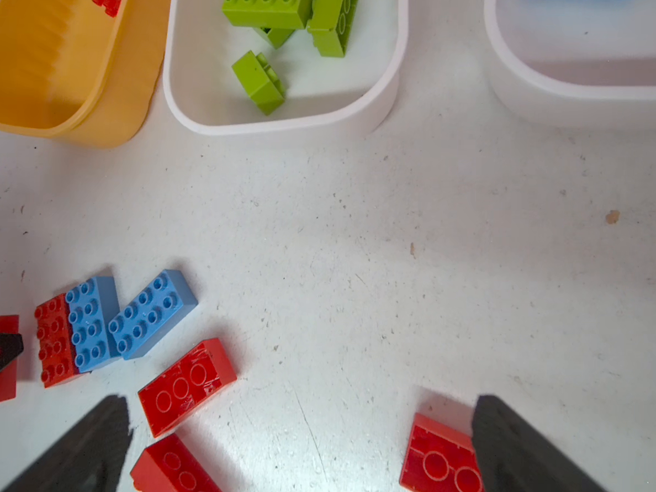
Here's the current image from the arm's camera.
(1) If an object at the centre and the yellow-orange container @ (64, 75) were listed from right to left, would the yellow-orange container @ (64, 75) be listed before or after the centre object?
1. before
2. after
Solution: 2.
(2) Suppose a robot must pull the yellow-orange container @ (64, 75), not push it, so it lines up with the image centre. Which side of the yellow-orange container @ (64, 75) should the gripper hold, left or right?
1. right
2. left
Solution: 1.
